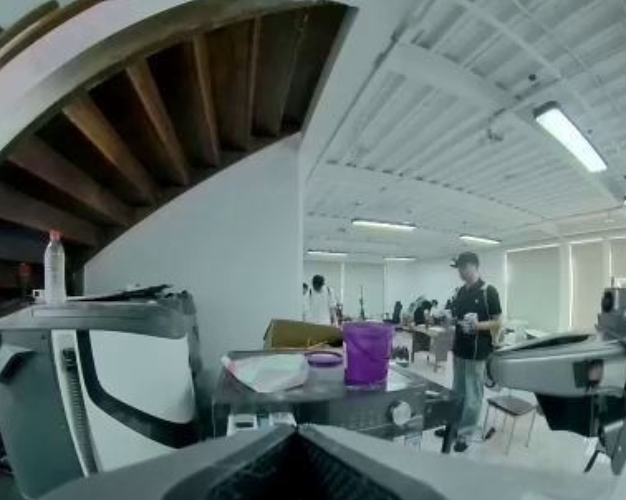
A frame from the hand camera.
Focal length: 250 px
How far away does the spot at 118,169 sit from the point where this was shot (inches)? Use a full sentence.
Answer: The spot at 118,169 is at a depth of 44in.
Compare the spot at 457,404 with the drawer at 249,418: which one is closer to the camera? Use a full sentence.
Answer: Of the spot at 457,404 and the drawer at 249,418, the one in front from the camera's view is the drawer at 249,418.
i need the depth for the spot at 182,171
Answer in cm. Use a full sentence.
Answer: From the viewpoint of this photo, the spot at 182,171 is 162cm away.
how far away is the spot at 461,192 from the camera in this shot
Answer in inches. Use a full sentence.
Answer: Along the camera's viewing axis, the spot at 461,192 is 135in out.
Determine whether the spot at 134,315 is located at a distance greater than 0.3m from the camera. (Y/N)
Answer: Y
